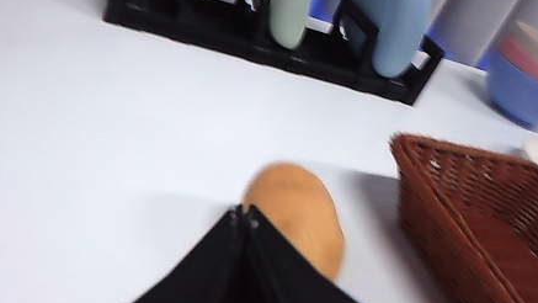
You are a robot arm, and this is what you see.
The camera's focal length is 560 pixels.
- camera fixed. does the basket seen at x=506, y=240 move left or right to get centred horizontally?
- left
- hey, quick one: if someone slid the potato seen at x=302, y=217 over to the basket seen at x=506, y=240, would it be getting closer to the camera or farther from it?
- farther
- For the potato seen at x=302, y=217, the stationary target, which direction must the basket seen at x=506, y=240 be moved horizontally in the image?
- left
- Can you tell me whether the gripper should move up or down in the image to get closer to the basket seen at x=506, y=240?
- down
